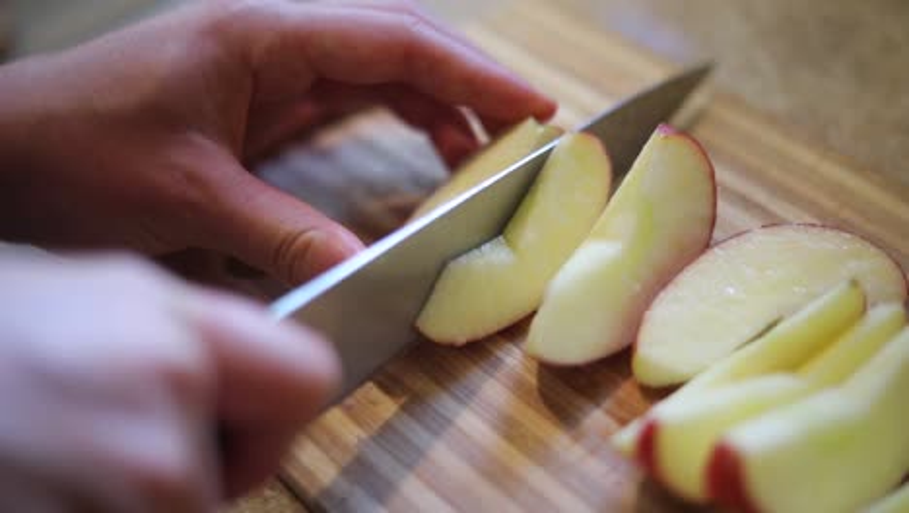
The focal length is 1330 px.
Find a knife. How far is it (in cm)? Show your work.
Pixel: (441, 236)
Edges: (317, 329), (706, 65)
Span in the image = sqrt((706 - 317)**2 + (329 - 65)**2) = 470 px
Actual span ~ 13.4 cm
Distance from the camera = focal length * actual span / span in the image = 1330 * 13.4 / 470 = 37.9 cm
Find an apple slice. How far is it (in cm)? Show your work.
Pixel: (760, 358)
Edges: (616, 447), (863, 294)
Span in the image = sqrt((863 - 616)**2 + (447 - 294)**2) = 291 px
Actual span ~ 7.6 cm
Distance from the camera = focal length * actual span / span in the image = 1330 * 7.6 / 291 = 34.7 cm
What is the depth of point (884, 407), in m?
0.33
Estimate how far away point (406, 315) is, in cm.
38.7
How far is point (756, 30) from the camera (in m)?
0.52
